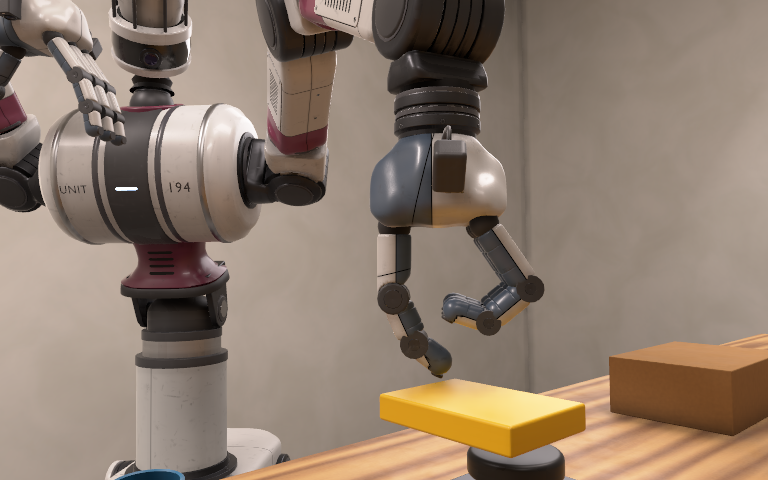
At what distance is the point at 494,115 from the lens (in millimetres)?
3766

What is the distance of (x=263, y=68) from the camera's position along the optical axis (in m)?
2.670

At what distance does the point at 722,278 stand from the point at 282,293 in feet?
7.358

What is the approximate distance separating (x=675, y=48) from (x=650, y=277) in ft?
4.177

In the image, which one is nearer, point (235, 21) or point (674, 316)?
point (235, 21)

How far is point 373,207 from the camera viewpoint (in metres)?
0.389

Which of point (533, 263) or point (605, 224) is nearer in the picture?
point (605, 224)

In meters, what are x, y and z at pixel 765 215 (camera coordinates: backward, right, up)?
(-2.880, 1.880, 0.121)

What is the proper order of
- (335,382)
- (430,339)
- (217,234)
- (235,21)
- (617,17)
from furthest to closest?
(617,17) → (335,382) → (235,21) → (217,234) → (430,339)

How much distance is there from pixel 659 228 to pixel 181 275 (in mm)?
2950

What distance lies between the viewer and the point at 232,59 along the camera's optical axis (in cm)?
257.0

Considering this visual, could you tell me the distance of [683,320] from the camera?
3165mm

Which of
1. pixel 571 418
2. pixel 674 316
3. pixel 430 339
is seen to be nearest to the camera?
pixel 571 418

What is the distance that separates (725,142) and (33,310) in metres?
3.233

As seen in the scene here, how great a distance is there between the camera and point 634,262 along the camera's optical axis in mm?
3375

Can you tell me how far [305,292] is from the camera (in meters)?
2.775

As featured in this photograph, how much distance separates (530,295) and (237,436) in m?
1.086

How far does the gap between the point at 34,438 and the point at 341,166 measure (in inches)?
67.67

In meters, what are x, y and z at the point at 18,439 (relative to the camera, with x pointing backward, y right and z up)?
(-1.996, -1.248, -0.681)

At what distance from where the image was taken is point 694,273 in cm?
312.6

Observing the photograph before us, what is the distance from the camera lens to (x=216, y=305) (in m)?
1.060

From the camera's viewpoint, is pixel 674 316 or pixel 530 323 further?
pixel 530 323

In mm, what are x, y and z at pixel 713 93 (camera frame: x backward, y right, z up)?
(-3069, 1730, 769)
